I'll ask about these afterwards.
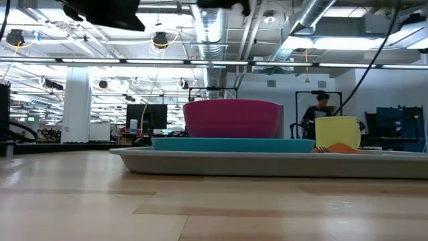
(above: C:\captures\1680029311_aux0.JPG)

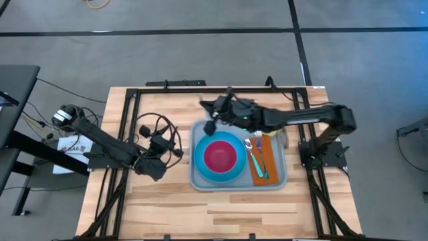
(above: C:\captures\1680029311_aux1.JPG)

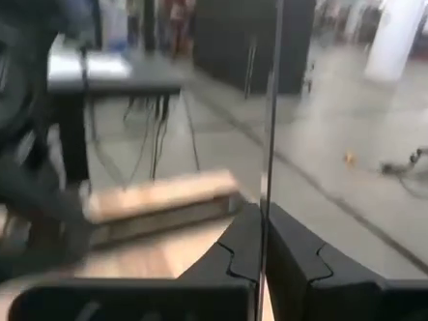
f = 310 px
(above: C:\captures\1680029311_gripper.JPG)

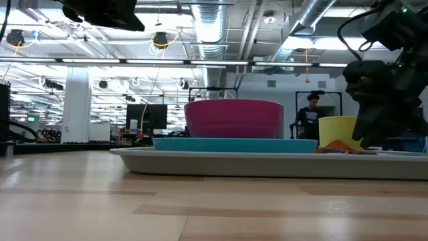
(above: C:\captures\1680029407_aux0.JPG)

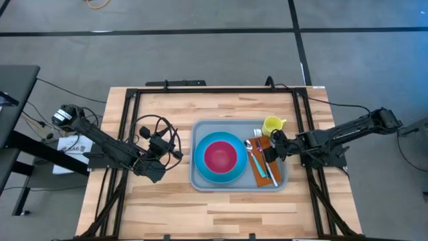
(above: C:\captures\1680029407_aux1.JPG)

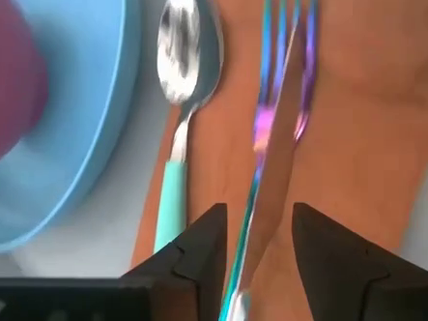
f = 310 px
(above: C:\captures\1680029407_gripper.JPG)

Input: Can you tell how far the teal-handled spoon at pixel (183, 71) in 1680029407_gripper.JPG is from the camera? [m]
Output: 0.15 m
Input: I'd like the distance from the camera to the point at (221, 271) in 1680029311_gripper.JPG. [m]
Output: 0.06 m
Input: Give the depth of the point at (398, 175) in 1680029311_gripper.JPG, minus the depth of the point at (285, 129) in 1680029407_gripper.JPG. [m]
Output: 2.64 m
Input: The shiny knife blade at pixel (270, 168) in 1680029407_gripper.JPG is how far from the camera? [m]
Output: 0.13 m
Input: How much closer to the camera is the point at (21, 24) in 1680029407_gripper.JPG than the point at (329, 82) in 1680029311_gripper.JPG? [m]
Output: 5.01 m
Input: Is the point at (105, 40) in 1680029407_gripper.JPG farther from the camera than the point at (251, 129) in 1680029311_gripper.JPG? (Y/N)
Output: N
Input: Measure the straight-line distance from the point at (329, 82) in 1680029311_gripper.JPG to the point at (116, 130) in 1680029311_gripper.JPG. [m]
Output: 3.79 m
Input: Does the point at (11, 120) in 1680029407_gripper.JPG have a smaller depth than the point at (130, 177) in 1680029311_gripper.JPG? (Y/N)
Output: Y
